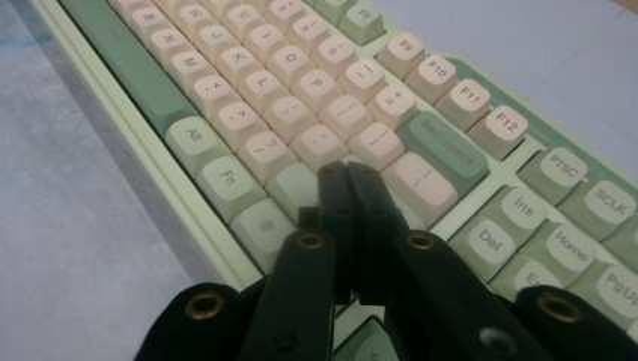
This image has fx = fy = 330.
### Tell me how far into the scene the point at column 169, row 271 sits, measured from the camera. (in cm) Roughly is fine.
~13 centimeters.

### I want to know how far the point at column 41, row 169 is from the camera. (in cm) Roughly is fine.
~14 centimeters.

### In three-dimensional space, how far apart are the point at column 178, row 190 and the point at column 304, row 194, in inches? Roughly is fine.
~2 inches.

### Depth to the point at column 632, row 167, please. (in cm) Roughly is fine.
~18 centimeters.

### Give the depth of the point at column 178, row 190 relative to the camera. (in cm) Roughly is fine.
~12 centimeters.

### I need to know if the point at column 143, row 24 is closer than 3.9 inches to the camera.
No.

